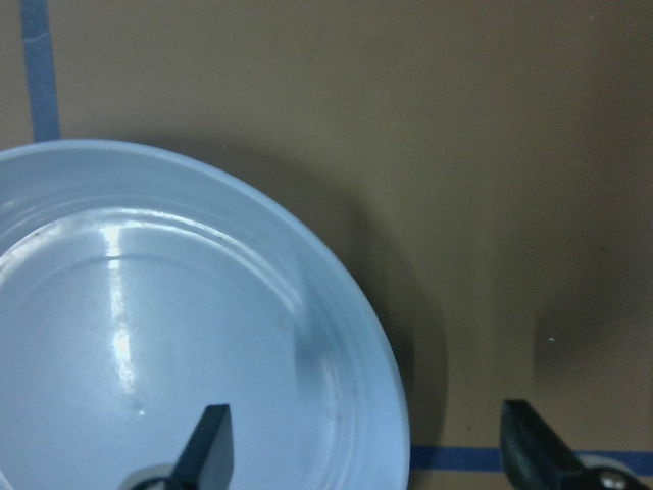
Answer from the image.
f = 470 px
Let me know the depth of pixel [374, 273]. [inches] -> 6.7 inches
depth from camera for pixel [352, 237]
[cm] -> 16.8 centimetres
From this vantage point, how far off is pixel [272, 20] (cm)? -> 15.7 centimetres
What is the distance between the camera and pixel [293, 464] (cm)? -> 18.1 centimetres
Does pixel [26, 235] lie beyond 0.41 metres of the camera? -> nope
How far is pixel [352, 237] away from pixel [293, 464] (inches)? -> 3.6 inches
